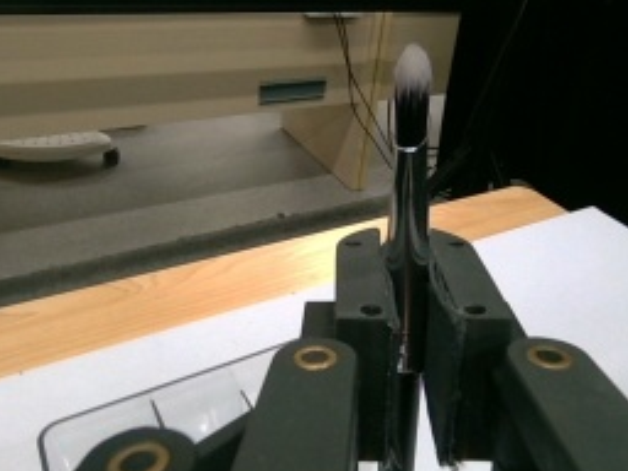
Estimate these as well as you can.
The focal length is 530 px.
What is the range offset of the spot at pixel (283, 209) behind the spot at pixel (482, 253)?
Answer: roughly 48.1 inches
What's the camera depth reading for the spot at pixel (597, 273)?
Answer: roughly 19.8 inches
Give the depth of the spot at pixel (266, 327) relative to the camera.
Answer: roughly 16.1 inches
